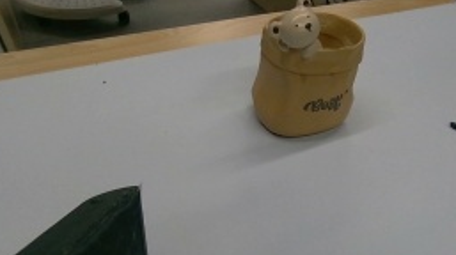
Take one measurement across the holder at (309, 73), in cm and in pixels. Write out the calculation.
Physical size ≈ 7.5 cm
Edges: (259, 59), (354, 80)
Apparent size = √((354 - 259)² + (80 - 59)²) = 97 px
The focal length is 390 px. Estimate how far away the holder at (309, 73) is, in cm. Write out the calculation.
Distance = focal length × physical size / apparent size = 390 × 7.5 / 97 = 30.2 cm
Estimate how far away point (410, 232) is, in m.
0.257
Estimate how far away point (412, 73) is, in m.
0.414
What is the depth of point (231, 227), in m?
0.248
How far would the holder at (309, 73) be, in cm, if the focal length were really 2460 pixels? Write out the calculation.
Distance = focal length × physical size / apparent size = 2460 × 7.5 / 97 = 190.2 cm
